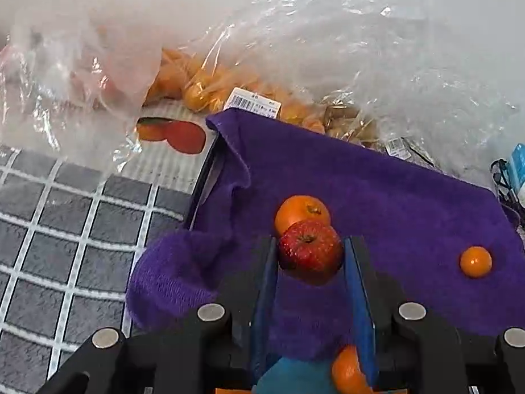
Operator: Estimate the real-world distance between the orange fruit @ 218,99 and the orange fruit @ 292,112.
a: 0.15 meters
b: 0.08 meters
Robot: b
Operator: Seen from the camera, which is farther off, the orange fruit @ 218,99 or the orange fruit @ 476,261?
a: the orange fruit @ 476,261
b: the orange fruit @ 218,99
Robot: b
